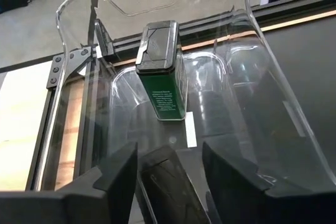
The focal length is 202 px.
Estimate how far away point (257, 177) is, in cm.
6.6
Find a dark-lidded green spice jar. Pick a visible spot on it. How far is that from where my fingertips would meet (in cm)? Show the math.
Where the fingertips would meet: at (171, 149), depth: about 11.0 cm
Dark-lidded green spice jar: at (163, 74), depth: about 15.9 cm
Ahead = object depth - fingertip depth = 15.9 - 11.0 = 4.9 cm
Right of the fingertips: about -0.2 cm
Down from the fingertips: about -5.0 cm
Straight-line distance = sqrt(ahead^2 + right^2 + down^2) = sqrt(4.9^2 + (-0.2)^2 + (-5.0)^2) = 7.0 cm
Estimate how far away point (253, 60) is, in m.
0.241
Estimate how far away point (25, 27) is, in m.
2.175
